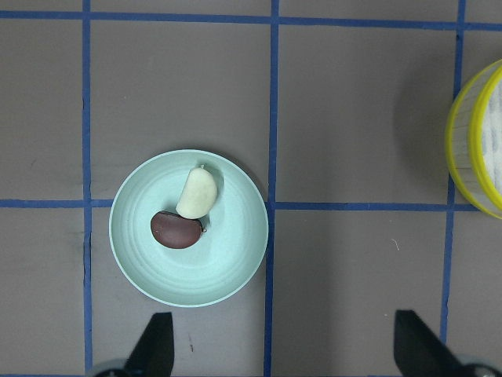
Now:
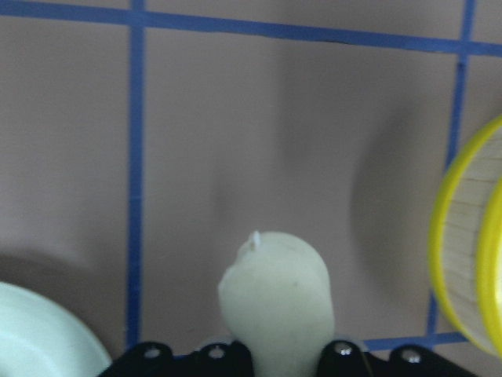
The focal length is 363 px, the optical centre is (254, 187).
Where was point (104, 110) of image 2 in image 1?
[260, 68]
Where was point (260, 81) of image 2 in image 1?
[340, 50]
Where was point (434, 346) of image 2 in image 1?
[452, 212]
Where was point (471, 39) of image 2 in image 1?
[463, 21]
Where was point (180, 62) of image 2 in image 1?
[297, 42]
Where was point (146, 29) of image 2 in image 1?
[279, 25]
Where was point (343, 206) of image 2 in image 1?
[389, 120]
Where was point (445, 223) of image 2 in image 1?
[453, 128]
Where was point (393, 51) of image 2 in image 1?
[416, 30]
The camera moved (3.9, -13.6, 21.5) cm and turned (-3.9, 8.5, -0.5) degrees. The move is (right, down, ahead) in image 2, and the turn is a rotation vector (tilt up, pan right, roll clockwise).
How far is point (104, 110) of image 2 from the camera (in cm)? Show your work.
Match in image 1: (260, 68)
Lens distortion: small
Corrected for the turn = (260, 68) rotated by (3.9, -8.5, 0.5) degrees = (207, 39)
Disparity in x = 207 - 104 = 103 px
Pixels from centre = 207 - 254 = -47 px
Depth = (focal length * move right - pixels from centre * move ahead) / disparity = (363 * 3.9 - (-47) * 21.5) / 103 = (1415.7 - (-1010.5)) / 103 = 2426.2 / 103 = 23.6 cm
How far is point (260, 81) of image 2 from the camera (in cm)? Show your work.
Match in image 1: (340, 50)
Lens distortion: small
Corrected for the turn = (340, 50) rotated by (3.9, -8.5, 0.5) degrees = (288, 25)
Disparity in y = 25 - 81 = -56 px
Pixels from centre = 25 - 187 = -162 px
Depth = (focal length * move down - pixels from centre * move ahead) / disparity = (363 * (-13.6) - (-162) * 21.5) / (-56) = (-4936.8 - (-3483)) / (-56) = -1453.8 / (-56) = 26.0 cm
